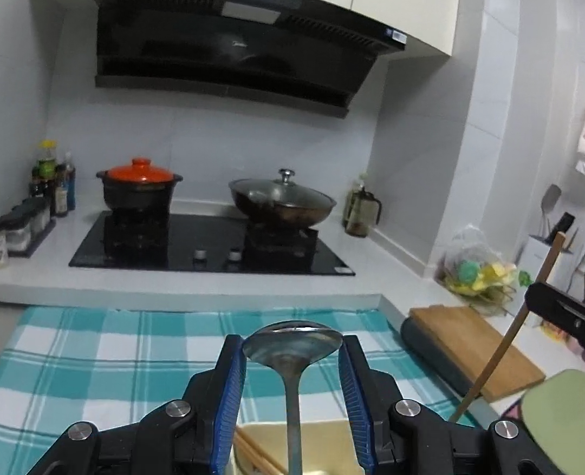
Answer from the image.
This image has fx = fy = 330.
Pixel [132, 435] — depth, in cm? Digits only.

6.7

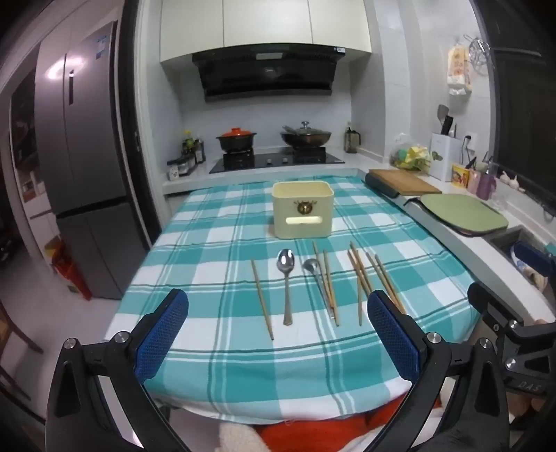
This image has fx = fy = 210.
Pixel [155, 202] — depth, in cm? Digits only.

94.5

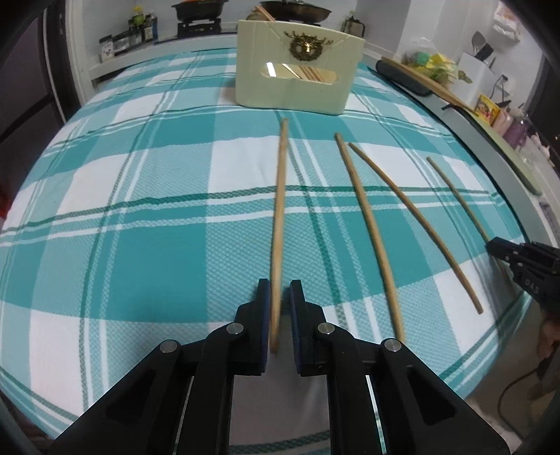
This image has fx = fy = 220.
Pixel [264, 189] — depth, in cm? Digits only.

16.9

